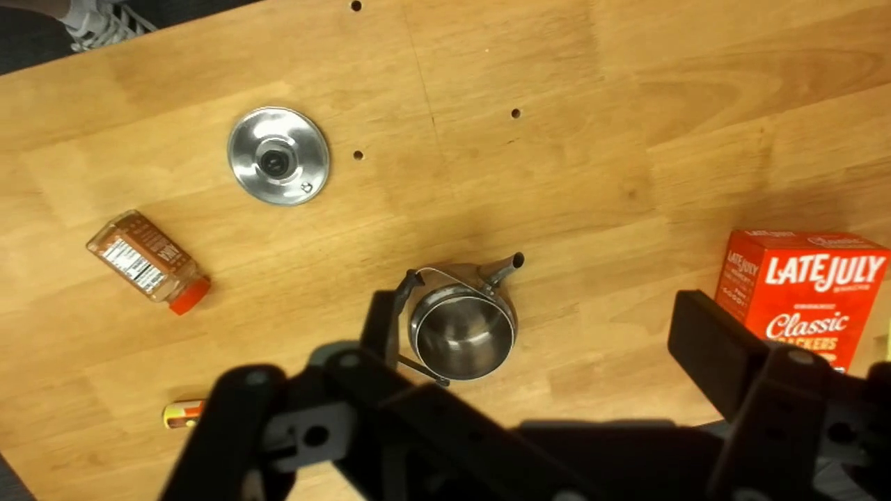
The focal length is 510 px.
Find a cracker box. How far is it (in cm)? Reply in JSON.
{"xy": [800, 299], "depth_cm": 52.6}
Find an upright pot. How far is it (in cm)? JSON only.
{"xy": [463, 336], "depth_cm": 54.5}
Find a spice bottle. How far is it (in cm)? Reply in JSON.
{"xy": [147, 261], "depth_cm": 48.7}
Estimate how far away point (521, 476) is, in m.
0.07
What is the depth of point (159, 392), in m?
0.59
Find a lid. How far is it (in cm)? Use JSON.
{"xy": [278, 156], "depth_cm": 47.1}
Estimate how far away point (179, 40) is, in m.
0.45
